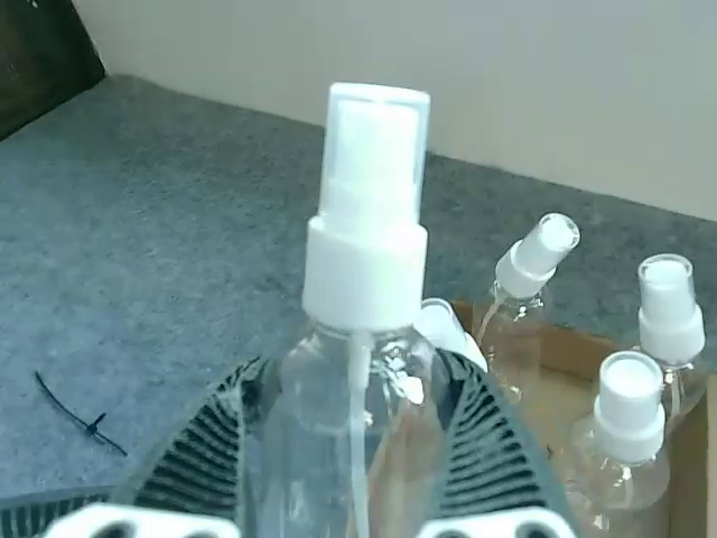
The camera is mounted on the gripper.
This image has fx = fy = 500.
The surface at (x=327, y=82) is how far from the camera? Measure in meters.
The depth is 0.484 meters.
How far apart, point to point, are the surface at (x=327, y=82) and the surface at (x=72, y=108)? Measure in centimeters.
32.8 centimeters
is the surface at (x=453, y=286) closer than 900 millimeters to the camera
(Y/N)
Y.
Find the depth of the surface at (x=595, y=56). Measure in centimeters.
Roughly 35.2 centimeters from the viewpoint.
